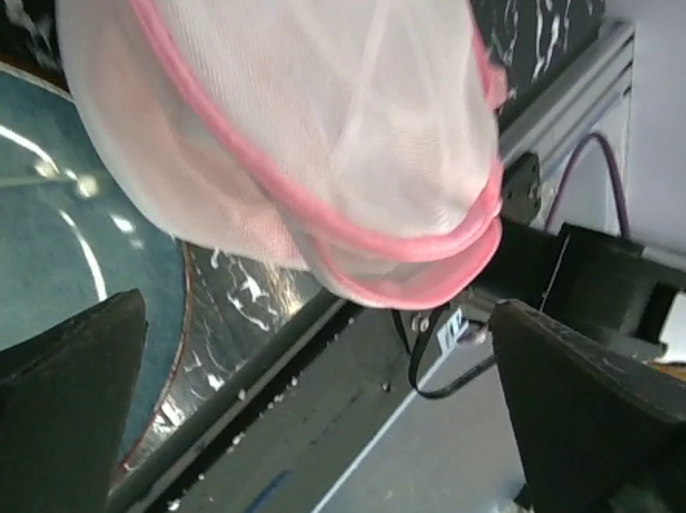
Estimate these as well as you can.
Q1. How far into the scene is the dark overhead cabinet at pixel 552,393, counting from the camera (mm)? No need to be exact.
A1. There isn't a dark overhead cabinet in this view.

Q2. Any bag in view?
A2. Yes

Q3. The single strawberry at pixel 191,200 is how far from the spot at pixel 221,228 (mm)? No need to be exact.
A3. I don't see the single strawberry anywhere in the frame.

